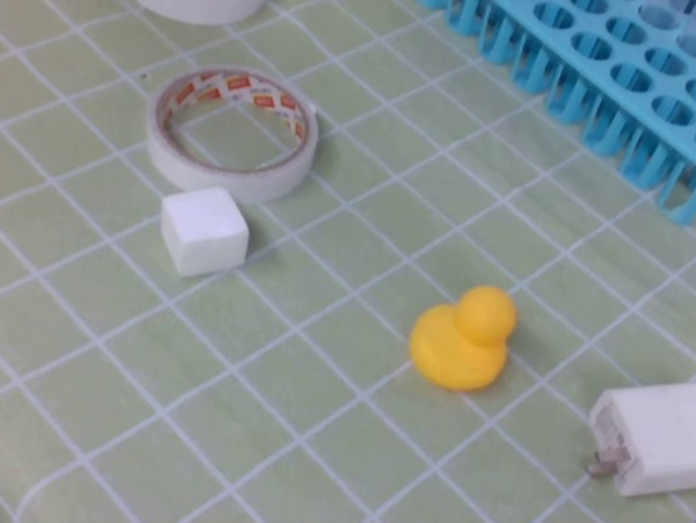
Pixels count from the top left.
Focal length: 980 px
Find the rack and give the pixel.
[616, 69]
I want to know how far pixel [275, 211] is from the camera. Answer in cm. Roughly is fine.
53
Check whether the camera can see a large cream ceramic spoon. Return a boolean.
False
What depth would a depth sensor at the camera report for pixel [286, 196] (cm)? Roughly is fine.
54
